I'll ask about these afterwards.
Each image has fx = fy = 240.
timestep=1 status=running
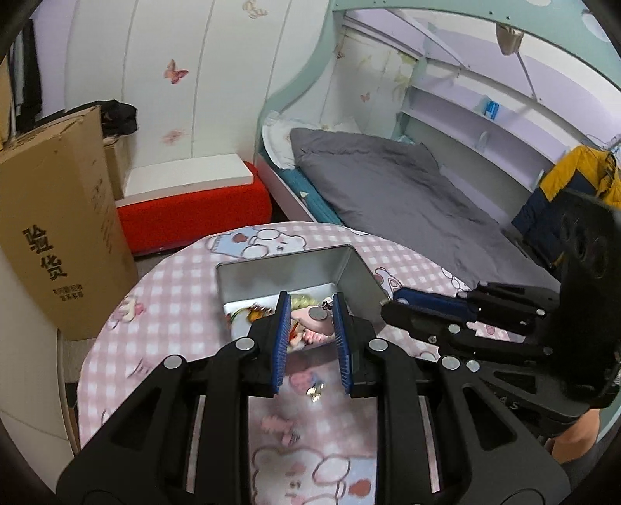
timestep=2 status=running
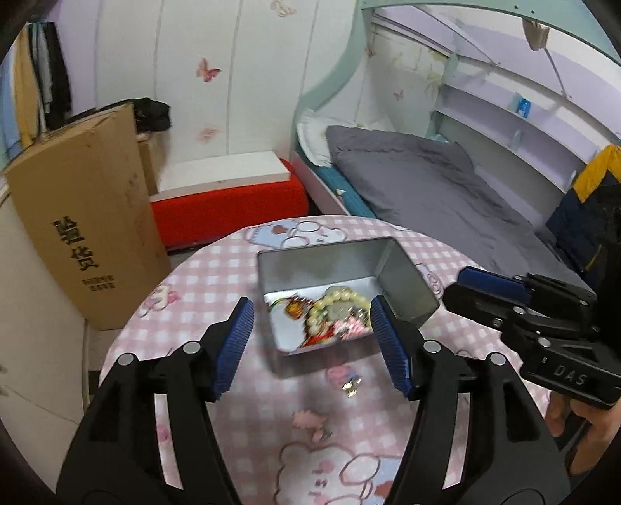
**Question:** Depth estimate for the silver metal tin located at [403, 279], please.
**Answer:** 0.23m

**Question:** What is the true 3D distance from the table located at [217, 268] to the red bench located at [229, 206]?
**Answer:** 0.84m

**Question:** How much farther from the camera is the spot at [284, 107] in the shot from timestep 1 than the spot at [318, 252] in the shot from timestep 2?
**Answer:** 0.99m

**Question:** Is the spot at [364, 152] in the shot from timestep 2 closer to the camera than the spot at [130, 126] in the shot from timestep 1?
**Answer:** nope

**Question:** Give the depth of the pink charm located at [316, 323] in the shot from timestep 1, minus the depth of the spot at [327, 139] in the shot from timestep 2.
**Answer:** -1.03m

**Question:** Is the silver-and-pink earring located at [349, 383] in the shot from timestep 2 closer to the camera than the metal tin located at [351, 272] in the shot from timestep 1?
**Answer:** yep

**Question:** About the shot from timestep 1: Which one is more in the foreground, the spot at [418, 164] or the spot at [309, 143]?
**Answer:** the spot at [309, 143]

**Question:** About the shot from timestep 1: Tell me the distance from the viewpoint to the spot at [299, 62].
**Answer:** 1.07m

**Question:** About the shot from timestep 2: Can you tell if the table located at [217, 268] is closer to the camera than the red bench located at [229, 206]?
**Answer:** yep

